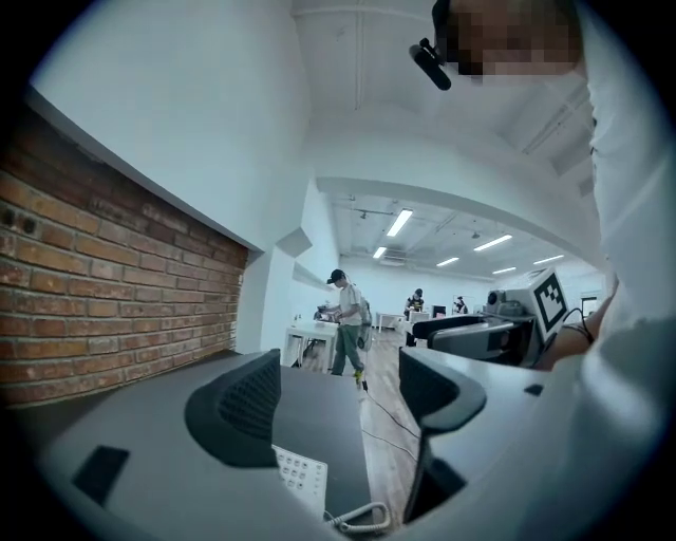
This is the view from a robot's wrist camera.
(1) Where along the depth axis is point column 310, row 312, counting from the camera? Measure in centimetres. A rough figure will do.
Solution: 290cm
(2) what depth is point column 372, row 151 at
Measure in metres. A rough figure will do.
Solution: 1.20m
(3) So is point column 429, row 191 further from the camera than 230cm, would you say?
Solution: no
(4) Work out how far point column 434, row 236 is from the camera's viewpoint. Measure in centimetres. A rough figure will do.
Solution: 355cm
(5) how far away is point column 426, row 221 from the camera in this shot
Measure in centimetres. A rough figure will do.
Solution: 316cm
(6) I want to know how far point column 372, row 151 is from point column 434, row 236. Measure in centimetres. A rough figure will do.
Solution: 315cm
